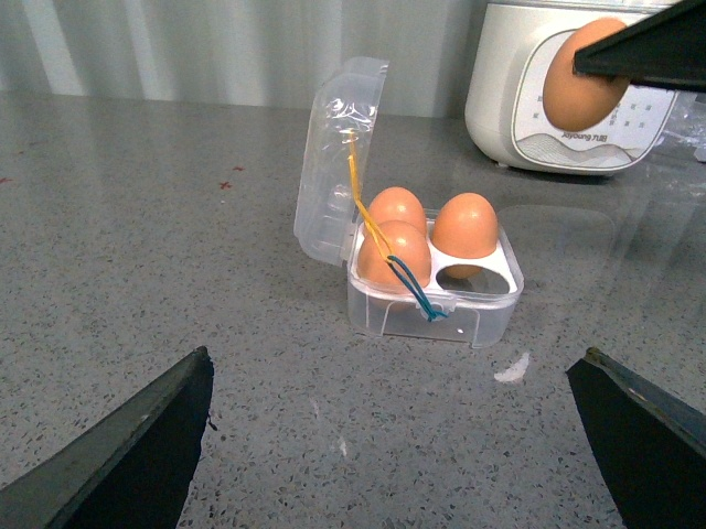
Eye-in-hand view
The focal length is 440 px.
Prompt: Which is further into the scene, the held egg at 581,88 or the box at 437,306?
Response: The box is further.

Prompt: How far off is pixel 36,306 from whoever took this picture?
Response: Around 261 mm.

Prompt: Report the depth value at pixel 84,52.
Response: Looks like 692 mm.

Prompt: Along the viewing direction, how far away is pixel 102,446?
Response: Its depth is about 68 mm.

